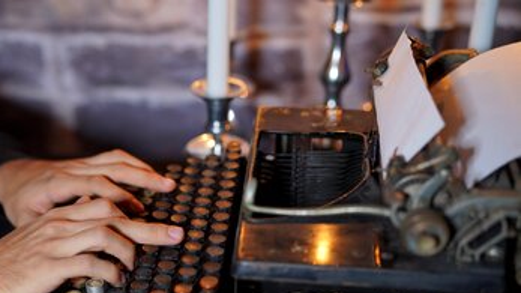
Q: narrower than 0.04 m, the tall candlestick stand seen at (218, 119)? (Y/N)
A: N
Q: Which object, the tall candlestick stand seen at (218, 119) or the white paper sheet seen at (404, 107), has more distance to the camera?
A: tall candlestick stand
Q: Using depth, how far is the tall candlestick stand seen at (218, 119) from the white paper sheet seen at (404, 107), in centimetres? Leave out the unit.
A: 30.5
